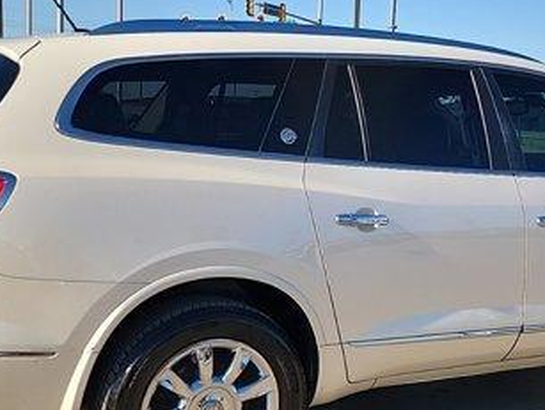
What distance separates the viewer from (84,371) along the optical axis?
10.2 ft

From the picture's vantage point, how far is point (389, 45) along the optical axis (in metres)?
3.80

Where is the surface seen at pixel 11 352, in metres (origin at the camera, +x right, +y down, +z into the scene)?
(-0.84, 0.48, 3.00)

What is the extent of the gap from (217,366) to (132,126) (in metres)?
0.91

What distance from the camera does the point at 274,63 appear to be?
3.55 m

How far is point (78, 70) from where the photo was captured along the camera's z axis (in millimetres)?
3227

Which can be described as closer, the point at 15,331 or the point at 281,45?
the point at 15,331

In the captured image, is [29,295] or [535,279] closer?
[29,295]

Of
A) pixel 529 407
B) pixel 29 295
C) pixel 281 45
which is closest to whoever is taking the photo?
pixel 29 295

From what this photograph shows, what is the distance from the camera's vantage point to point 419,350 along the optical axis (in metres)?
3.68

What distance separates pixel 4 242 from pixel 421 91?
1809 millimetres

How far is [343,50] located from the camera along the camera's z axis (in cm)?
369

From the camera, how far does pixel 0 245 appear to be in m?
2.96

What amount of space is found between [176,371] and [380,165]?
1.13 meters

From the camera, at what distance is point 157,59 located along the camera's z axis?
335cm

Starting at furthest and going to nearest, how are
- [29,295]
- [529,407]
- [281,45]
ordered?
[529,407] > [281,45] > [29,295]

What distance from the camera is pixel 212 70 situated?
11.3 ft

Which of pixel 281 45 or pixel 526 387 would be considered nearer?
pixel 281 45

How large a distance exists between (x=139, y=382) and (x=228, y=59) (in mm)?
1237

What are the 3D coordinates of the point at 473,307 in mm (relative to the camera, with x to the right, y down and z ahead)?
(836, 429, 3752)

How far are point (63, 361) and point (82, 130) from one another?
2.56ft

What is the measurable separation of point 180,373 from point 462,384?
218cm

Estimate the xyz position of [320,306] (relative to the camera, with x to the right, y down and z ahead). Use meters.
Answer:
(0.18, 0.38, 3.43)
